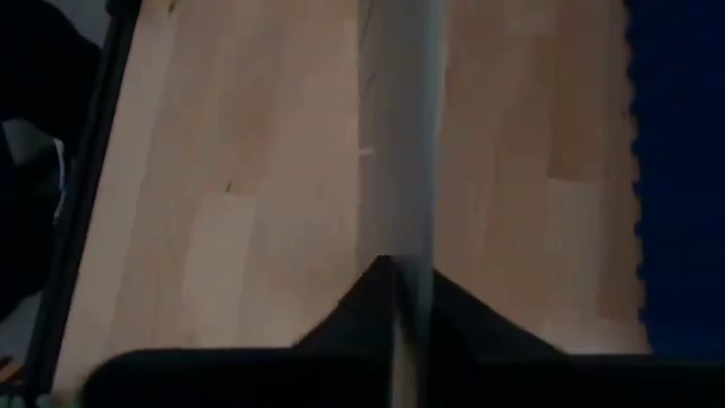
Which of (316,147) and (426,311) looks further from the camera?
(316,147)

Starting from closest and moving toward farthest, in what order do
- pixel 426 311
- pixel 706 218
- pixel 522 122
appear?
pixel 426 311 < pixel 706 218 < pixel 522 122

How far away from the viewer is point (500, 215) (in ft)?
0.90

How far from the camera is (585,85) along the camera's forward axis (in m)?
0.29

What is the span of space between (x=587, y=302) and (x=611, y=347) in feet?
0.12

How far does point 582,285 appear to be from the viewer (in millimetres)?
271

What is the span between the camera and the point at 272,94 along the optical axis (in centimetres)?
28.2

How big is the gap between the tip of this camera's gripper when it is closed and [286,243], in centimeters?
17.3

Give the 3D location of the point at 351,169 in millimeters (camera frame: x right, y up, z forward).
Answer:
(-9, 27, 276)

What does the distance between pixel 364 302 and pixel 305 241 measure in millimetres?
200

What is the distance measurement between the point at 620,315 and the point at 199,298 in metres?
0.31

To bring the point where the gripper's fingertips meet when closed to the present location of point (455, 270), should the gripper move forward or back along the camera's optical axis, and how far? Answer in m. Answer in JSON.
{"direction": "forward", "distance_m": 0.160}

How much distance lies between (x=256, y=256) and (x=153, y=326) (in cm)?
8.6

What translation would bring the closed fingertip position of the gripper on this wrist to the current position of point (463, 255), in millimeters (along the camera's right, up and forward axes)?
(63, -18, 162)

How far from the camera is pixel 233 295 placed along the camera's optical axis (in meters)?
0.26

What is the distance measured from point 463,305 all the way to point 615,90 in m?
0.30

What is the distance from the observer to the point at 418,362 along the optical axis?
0.08 m

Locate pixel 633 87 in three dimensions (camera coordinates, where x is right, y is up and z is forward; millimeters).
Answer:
(216, 94, 291)

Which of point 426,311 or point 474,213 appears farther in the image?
point 474,213

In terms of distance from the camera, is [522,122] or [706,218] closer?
[706,218]

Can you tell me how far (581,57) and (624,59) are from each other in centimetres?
3.6

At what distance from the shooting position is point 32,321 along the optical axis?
25.4 centimetres

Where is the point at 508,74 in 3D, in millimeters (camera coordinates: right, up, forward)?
(114, 104, 290)

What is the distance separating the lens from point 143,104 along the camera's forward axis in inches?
10.91

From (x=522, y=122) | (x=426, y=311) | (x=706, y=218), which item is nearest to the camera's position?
(x=426, y=311)

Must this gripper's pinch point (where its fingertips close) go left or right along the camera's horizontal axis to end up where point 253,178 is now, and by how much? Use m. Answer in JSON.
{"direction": "left", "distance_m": 0.093}

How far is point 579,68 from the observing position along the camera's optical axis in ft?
0.96
